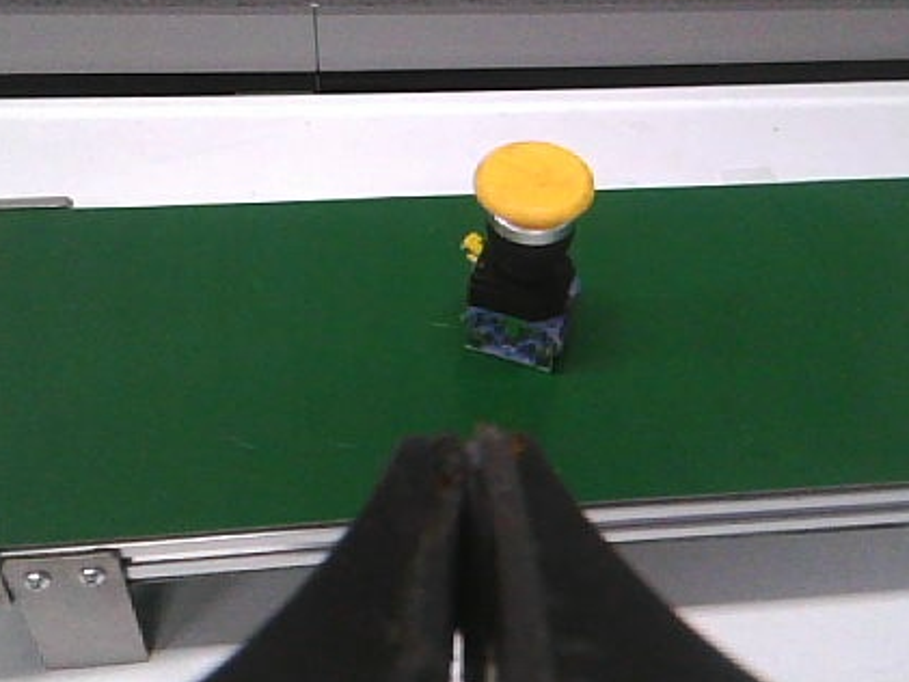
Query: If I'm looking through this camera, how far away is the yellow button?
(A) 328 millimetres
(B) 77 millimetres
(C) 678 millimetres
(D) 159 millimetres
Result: A
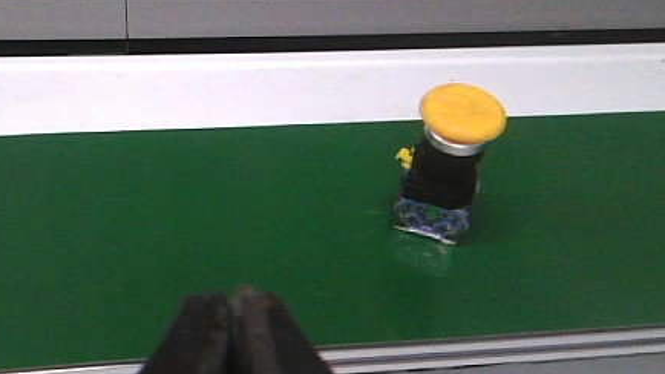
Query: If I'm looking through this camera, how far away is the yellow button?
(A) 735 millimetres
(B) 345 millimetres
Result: B
